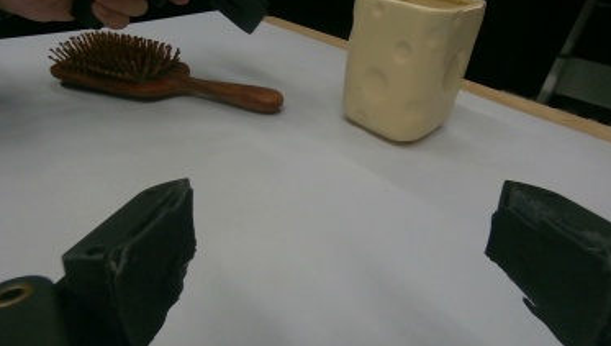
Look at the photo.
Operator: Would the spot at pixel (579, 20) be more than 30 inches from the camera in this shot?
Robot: yes
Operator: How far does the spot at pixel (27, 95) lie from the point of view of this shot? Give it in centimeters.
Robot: about 34.0 centimeters
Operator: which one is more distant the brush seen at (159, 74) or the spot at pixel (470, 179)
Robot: the brush seen at (159, 74)
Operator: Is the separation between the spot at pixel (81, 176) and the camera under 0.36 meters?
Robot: yes
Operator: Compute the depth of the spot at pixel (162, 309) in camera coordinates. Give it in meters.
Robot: about 0.075 meters
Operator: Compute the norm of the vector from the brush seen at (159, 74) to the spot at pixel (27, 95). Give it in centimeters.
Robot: about 12.6 centimeters
